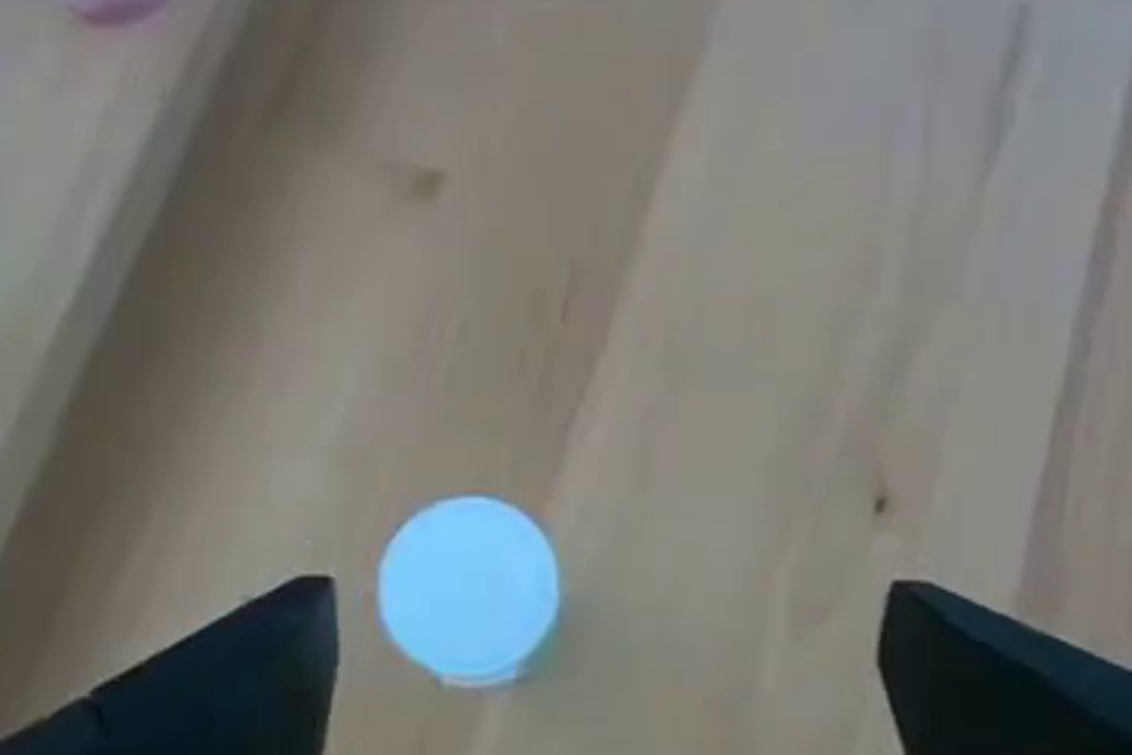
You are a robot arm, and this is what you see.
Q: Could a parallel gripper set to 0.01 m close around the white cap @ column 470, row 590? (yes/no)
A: no
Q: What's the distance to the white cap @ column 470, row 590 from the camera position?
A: about 0.145 m
